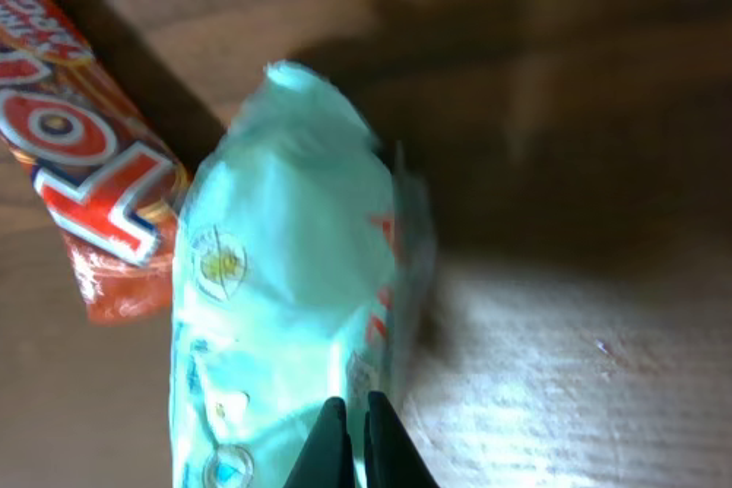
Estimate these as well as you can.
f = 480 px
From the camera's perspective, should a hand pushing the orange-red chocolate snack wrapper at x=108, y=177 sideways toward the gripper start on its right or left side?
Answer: Left.
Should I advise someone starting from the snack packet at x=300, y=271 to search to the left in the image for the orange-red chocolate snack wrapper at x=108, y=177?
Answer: Yes.
